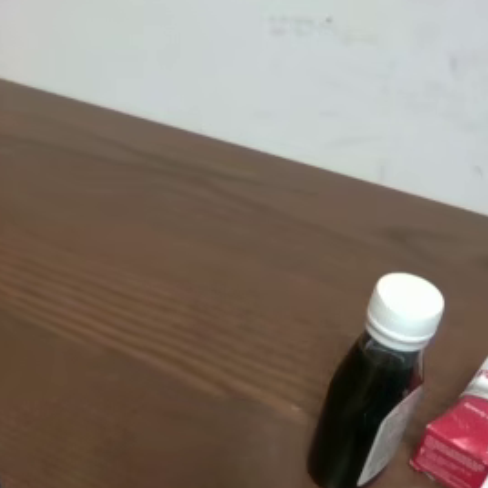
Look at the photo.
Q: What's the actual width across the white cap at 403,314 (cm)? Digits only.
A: 2.9
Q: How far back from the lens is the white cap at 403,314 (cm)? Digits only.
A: 23.9
